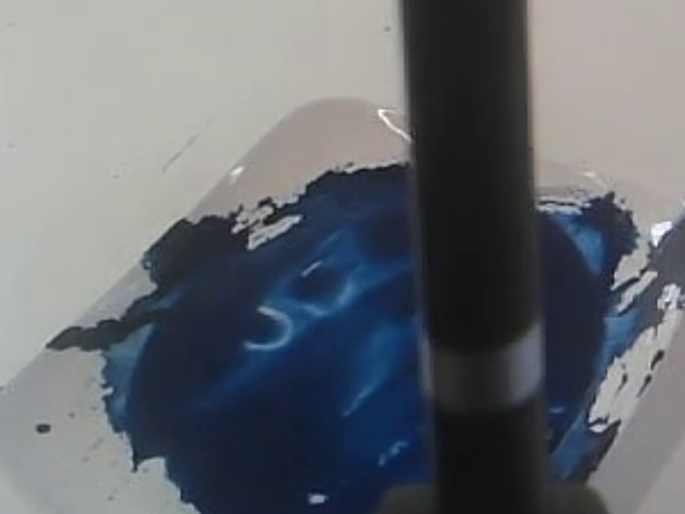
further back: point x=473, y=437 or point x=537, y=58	point x=537, y=58
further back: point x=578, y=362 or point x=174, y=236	point x=174, y=236
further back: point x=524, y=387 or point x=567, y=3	point x=567, y=3
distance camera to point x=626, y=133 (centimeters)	53
